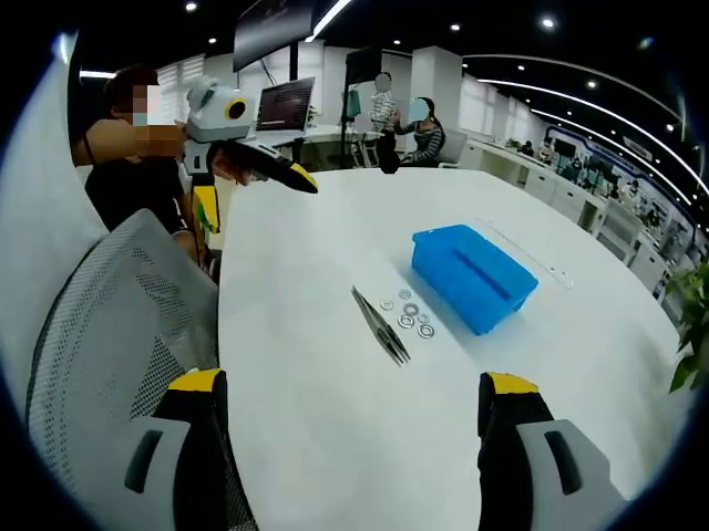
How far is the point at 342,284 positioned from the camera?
314mm

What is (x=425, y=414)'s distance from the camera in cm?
17.8

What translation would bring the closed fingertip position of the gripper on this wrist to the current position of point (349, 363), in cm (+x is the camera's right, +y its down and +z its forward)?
(-1.2, 3.3, 9.6)

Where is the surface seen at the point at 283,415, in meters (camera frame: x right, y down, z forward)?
(-0.066, 0.131, 0.172)

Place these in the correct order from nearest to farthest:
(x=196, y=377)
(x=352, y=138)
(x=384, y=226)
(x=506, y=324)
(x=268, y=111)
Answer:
(x=196, y=377)
(x=506, y=324)
(x=384, y=226)
(x=268, y=111)
(x=352, y=138)

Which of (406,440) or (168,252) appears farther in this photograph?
(168,252)

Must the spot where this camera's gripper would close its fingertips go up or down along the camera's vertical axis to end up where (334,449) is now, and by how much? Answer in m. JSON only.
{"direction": "down", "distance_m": 0.088}

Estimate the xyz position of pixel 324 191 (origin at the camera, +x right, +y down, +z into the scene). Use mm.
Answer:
(-88, -206, 594)

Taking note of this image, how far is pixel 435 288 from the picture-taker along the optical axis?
0.308 metres

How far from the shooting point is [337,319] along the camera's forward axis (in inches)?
10.47

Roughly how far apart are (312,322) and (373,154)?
2427 millimetres

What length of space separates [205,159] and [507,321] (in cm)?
43.3

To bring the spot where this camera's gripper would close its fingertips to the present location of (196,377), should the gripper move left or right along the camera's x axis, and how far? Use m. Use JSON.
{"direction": "left", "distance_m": 0.082}

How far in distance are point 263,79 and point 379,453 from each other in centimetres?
446.3

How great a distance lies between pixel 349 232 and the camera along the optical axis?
423 mm

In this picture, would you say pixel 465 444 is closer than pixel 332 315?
Yes

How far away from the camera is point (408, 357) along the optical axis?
22.8cm

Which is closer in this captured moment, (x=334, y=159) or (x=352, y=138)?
(x=352, y=138)

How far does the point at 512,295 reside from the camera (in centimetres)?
29.3

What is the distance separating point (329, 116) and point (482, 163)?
9.377ft

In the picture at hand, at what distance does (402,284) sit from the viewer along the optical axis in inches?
12.57

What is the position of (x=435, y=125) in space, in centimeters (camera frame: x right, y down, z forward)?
(70.9, -129.6, 173.0)

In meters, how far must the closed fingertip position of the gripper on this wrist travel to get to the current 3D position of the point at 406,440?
0.099

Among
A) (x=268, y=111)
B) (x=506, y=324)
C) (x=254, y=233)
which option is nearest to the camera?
(x=506, y=324)

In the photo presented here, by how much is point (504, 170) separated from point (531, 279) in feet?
10.765

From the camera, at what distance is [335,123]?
12.280 feet

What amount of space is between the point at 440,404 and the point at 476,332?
0.105 metres
